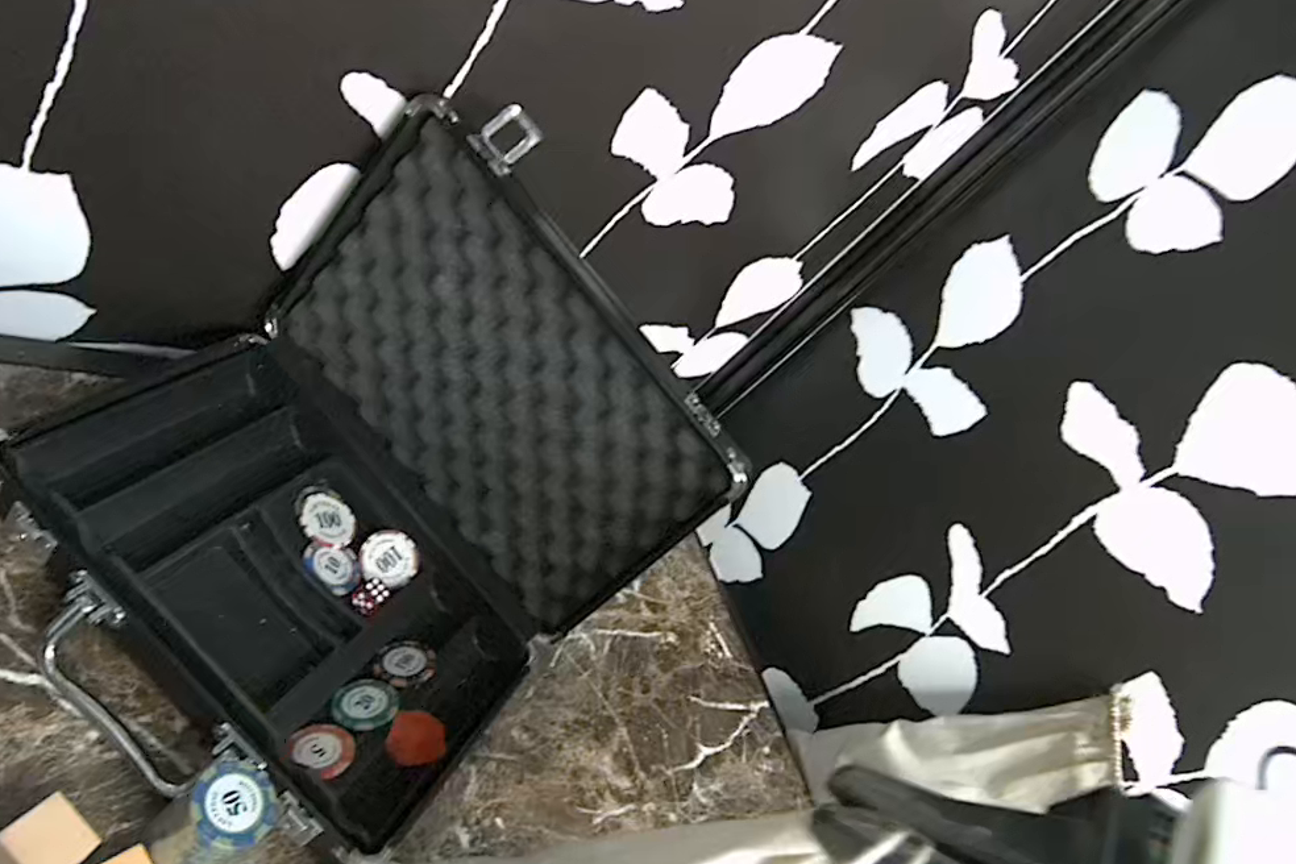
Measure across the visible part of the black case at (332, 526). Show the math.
Physical size ≈ 36.0 cm
Endpoints: (89, 717), (617, 304)
Size in the image = √((617 - 89)² + (717 - 304)²) = 670 px
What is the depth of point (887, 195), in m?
0.86
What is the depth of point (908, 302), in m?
0.89
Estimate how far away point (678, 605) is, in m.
0.87
